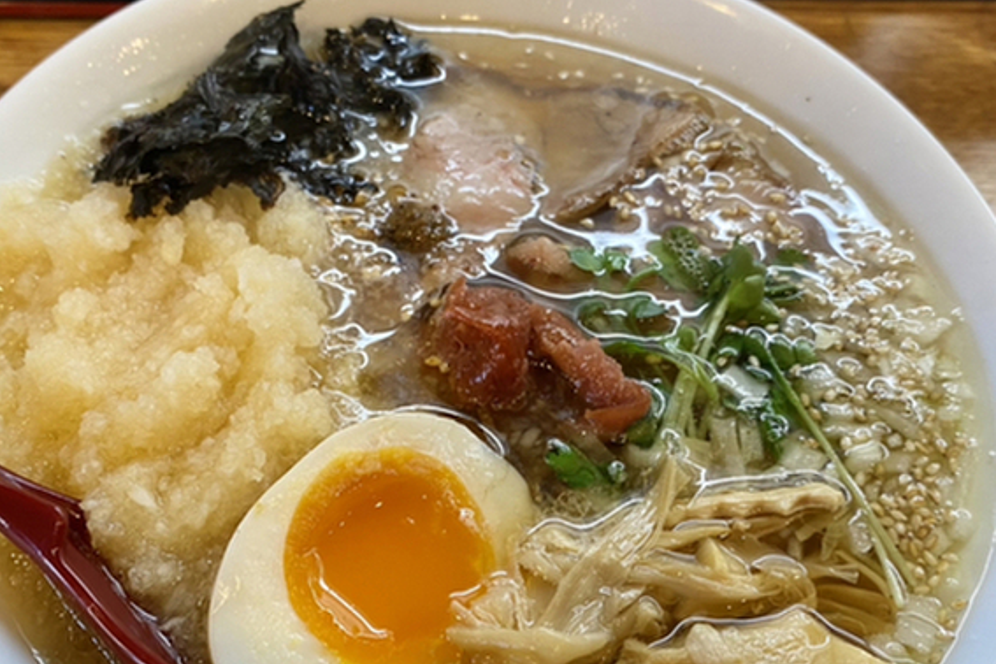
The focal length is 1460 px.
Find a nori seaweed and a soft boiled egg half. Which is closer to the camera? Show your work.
Nori seaweed: pixel (269, 115), depth ≈ 26.9 cm
Soft boiled egg half: pixel (366, 570), depth ≈ 22.2 cm
Compare the depths: 22.2 < 26.9
Answer: soft boiled egg half
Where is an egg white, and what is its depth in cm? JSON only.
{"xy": [264, 598], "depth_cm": 21.7}
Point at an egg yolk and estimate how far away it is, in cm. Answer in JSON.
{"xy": [385, 559], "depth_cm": 22.2}
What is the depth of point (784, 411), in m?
0.24
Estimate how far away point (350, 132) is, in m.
0.28
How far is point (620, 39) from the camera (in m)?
0.29
